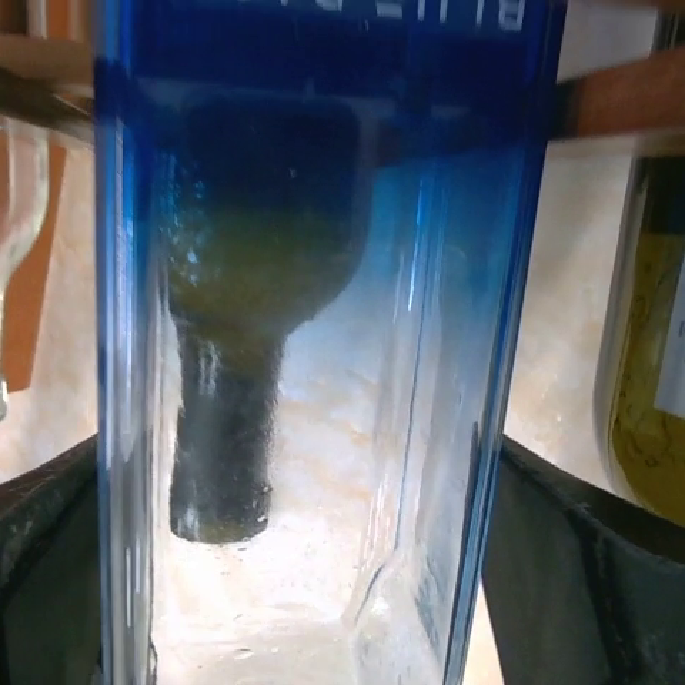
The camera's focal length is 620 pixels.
Distance of the blue bottle at pixel (311, 173) from the gripper fingertips? Measure in centimetres. A rough figure will do. Reply in plain English.
Answer:
8 centimeters in a straight line.
